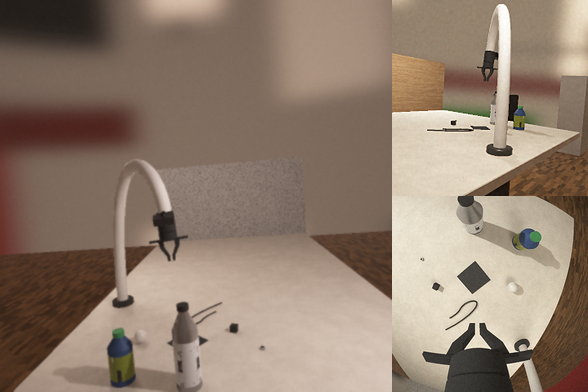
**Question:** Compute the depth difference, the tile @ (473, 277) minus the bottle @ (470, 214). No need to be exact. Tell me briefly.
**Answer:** The range offset of the tile @ (473, 277) beyond the bottle @ (470, 214) is 0.21m.

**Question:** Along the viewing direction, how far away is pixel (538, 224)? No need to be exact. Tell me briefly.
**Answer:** Along the camera's viewing axis, pixel (538, 224) is 0.32m out.

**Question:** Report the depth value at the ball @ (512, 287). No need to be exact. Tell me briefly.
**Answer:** From the viewpoint of this photo, the ball @ (512, 287) is 0.37m away.

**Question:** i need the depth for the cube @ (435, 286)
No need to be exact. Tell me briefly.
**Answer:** From where the picture was taken, the cube @ (435, 286) is about 0.36m away.

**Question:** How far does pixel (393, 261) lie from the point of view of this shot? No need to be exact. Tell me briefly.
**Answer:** The distance between the lens and pixel (393, 261) is 0.32m.

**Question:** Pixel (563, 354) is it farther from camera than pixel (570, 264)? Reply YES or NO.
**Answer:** YES

